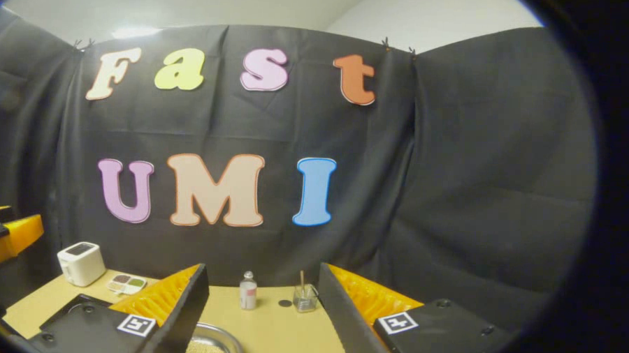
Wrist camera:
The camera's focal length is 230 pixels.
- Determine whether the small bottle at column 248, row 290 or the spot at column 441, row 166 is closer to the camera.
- The small bottle at column 248, row 290
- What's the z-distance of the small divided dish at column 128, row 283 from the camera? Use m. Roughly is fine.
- 0.59 meters
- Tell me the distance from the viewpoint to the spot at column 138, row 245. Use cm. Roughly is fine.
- 69 centimeters
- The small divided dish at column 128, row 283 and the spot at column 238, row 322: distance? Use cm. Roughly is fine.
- 52 centimeters
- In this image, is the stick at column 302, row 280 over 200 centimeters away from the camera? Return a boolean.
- False
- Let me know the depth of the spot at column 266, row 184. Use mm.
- 831 millimeters
